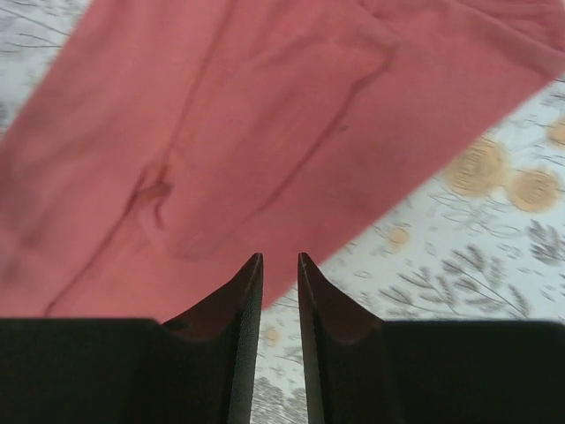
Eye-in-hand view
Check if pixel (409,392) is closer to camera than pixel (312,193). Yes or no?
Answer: yes
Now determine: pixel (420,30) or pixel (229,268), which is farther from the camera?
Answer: pixel (229,268)
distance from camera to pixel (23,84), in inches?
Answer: 10.8 in
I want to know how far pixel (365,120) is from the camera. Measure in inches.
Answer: 8.8 in
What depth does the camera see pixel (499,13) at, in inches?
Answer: 7.8 in
